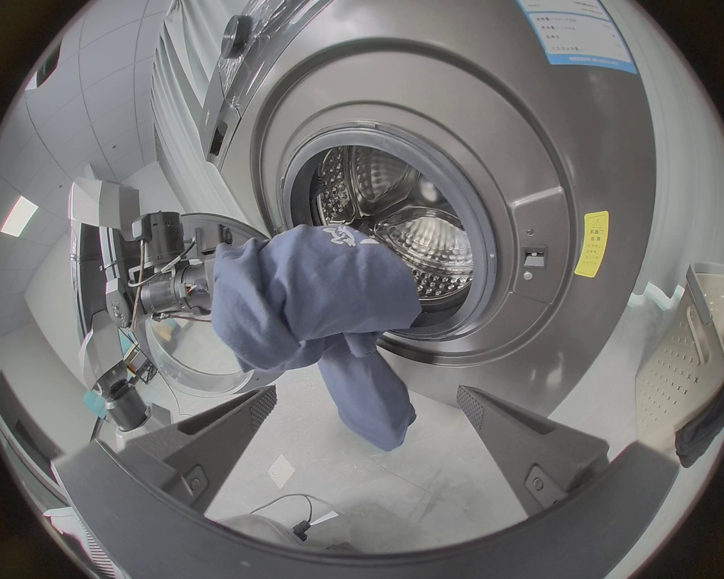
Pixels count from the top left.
[request] Quick one: depth of pixel x=403, y=449? Roughly is fine. Reply in plain English.
[reply] Its depth is about 0.41 m.
[request] Please identify which of the port at x=392, y=227 and pixel x=467, y=314 is nearest the camera. Reply in plain English.
[reply] That's pixel x=467, y=314.
[request] Estimate the real-world distance between the garment at x=316, y=302 and the port at x=392, y=227. Roughly is fine. Reply in plain English.
[reply] roughly 0.48 m
[request] Give me the direct distance from pixel x=373, y=109 to pixel x=403, y=449. Roughly is fine. Reply in plain English.
[reply] Around 0.64 m.
[request] I need to know which is nearer the camera, the garment at x=316, y=302 or pixel x=250, y=176. Reply in plain English.
[reply] the garment at x=316, y=302
